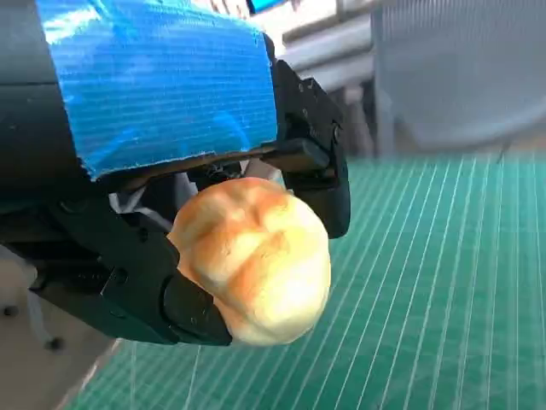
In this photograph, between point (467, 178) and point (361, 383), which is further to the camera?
point (467, 178)

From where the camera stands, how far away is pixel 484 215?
0.758 ft

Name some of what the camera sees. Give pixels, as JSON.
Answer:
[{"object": "pale golden bread roll", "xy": [257, 257]}]

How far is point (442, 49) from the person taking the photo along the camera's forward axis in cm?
70.6

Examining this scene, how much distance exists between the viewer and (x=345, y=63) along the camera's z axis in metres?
0.838

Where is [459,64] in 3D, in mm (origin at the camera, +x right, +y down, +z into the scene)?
(400, -304, 707)

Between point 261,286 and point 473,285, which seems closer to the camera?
point 261,286

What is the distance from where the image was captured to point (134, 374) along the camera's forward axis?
8.24 inches

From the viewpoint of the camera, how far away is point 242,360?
194 millimetres

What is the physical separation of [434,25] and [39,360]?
0.839 m

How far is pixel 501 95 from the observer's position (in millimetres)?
722

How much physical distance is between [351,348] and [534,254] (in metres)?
0.121

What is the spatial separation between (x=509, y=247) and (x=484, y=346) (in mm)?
75

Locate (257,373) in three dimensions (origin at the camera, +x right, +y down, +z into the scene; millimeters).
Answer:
(-8, 92, 184)

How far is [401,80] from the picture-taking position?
30.81 inches

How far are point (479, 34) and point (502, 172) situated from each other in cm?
56.2

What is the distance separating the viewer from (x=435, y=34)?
2.284 ft

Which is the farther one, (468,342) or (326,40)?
(326,40)
